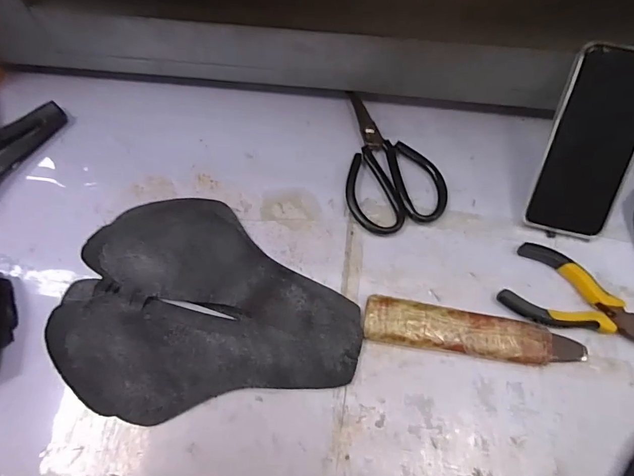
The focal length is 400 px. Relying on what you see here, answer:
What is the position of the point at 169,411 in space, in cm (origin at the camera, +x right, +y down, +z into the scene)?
(-12.6, 14.7, 33.0)

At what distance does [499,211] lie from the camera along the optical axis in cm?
41.2

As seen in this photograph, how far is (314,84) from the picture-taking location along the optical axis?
0.441 m

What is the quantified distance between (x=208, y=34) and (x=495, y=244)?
1.172 feet

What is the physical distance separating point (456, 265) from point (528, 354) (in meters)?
0.099

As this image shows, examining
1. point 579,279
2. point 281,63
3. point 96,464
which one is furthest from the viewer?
point 281,63

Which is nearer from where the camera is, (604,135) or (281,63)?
(604,135)

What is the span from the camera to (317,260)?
15.42 inches

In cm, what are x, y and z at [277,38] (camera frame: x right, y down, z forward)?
(-4.1, -20.0, 42.2)

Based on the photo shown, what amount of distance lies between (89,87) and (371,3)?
32.0 centimetres

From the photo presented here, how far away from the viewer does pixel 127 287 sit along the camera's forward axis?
0.370m

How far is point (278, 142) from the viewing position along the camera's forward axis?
1.494 ft

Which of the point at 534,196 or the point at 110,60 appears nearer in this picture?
the point at 534,196

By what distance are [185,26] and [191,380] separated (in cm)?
34.5

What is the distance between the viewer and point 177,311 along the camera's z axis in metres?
0.365

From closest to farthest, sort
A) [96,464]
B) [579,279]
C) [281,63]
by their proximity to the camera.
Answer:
[96,464] → [579,279] → [281,63]

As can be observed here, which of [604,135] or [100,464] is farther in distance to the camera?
[604,135]

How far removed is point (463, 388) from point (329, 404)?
4.60 inches

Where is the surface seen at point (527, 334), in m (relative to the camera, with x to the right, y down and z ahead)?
(0.181, 0.084, 0.344)

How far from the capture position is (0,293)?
359 millimetres

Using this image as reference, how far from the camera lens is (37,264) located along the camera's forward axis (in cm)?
38.9

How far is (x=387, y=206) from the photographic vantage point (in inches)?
16.42

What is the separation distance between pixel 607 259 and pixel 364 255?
0.768 ft
